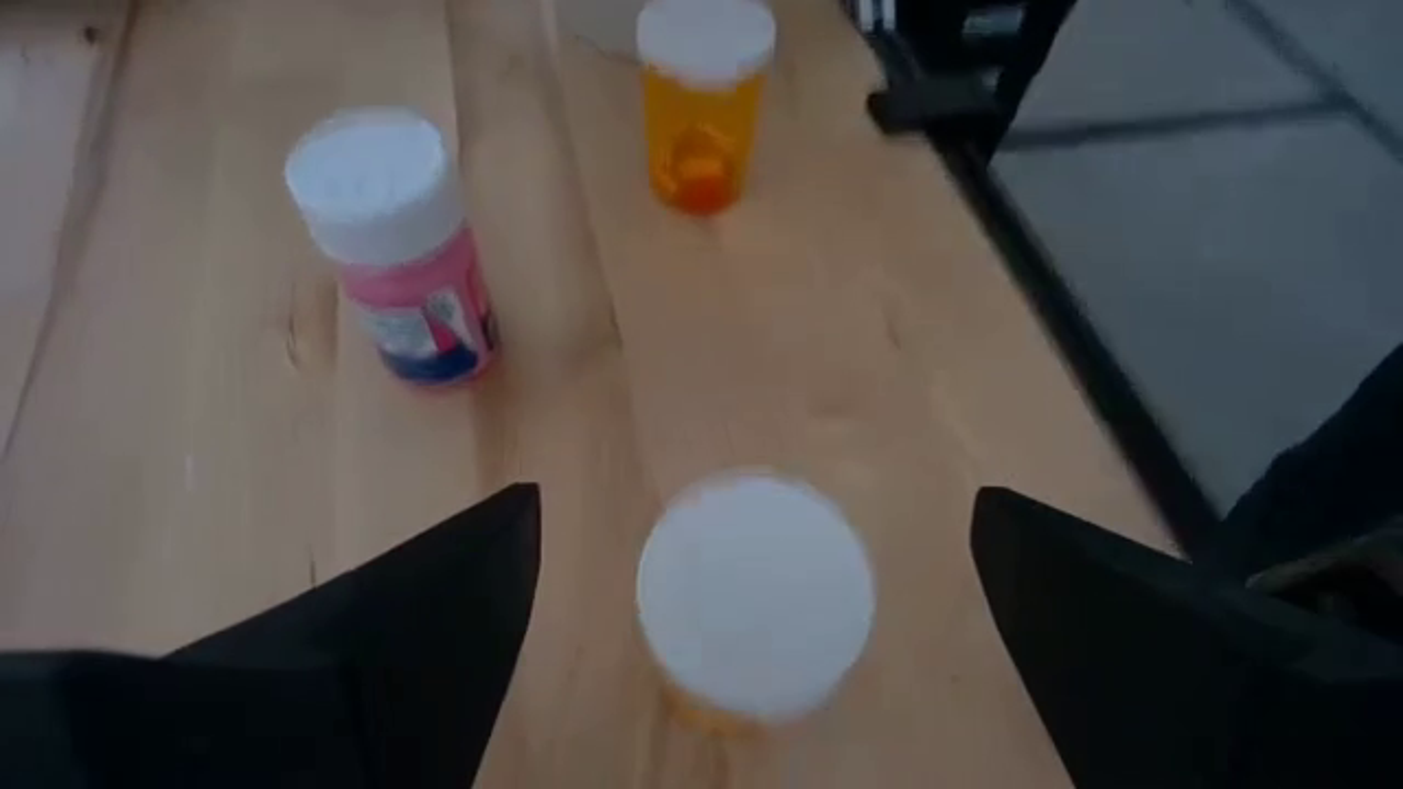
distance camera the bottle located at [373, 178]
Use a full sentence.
The distance from the camera to the bottle located at [373, 178] is 0.169 metres.
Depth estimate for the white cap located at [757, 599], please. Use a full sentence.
The white cap located at [757, 599] is at a depth of 0.131 metres.
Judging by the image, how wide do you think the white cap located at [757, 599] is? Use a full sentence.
In reality, the white cap located at [757, 599] is 0.043 metres wide.
